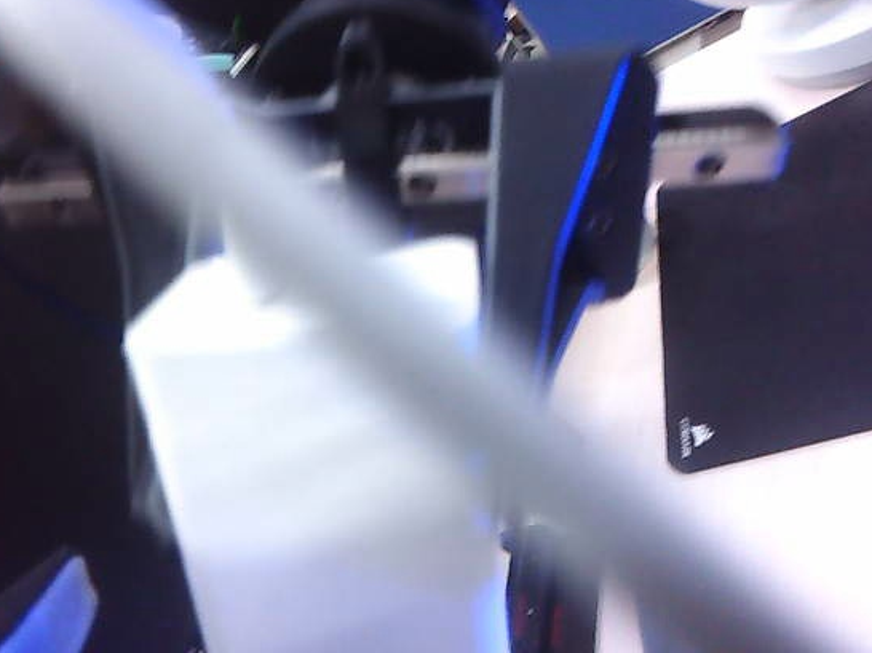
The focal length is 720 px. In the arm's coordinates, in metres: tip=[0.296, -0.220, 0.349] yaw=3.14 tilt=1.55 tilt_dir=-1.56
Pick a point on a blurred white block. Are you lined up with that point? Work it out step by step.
Blurred white block: at (320, 446)
Going straight down, the gripper lands at: (356, 561)
Gap right in the image ≈ 0.010 m, after correcting for the viewing angle (in raw pixels, the point is left of the landing spot)
Gap up in the image ≈ 0.002 m
Image right, in the arm's axes = (cos(yaw), sin(yaw)) = (cos(3.14), sin(3.14)) = (-1.000, 0.002)
Image up, in the arm's axes = (-sin(yaw), cos(yaw)) = (-0.002, -1.000)
Move = gap right × image right + gap up × image up = 0.010 × (-1.000, 0.002) + 0.002 × (-0.002, -1.000) = (-0.010, -0.002) m
New position = tip + move = (0.296, -0.220) + (-0.010, -0.002) = (0.286, -0.222) m
Distance to move = √((-0.010)² + (-0.002)²) = 0.010 m
Lined up (within 0.02 m)? 0.010 < 0.02, so yes
